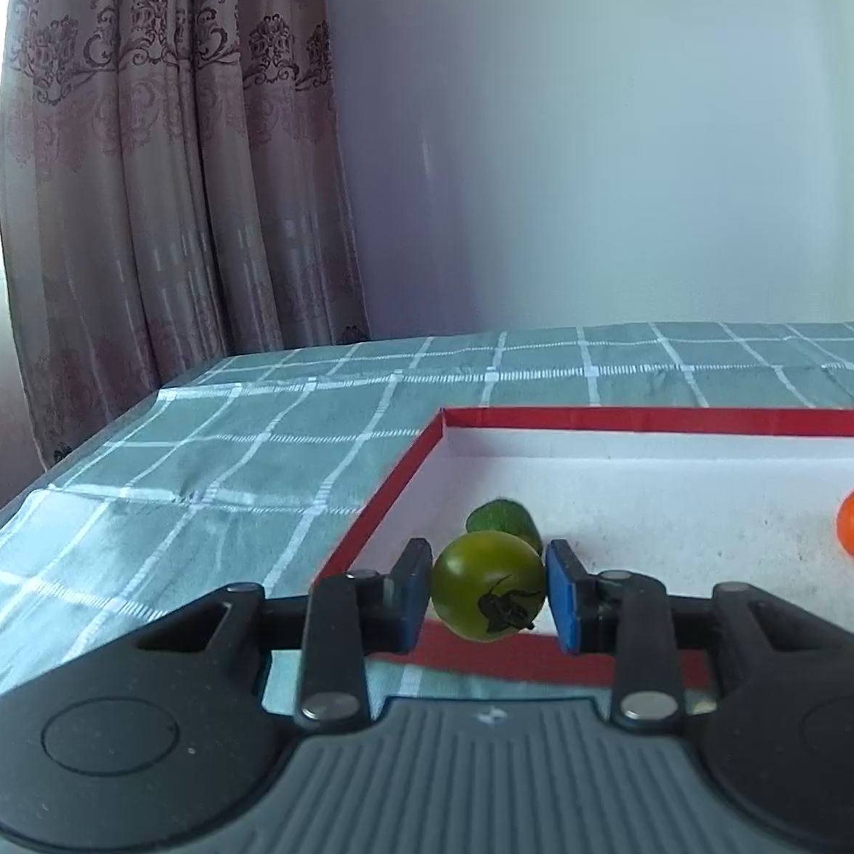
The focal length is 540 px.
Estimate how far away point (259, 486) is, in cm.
35.4
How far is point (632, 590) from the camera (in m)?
0.099
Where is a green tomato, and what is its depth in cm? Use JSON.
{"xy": [488, 587], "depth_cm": 13.5}
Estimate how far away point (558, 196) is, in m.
1.098
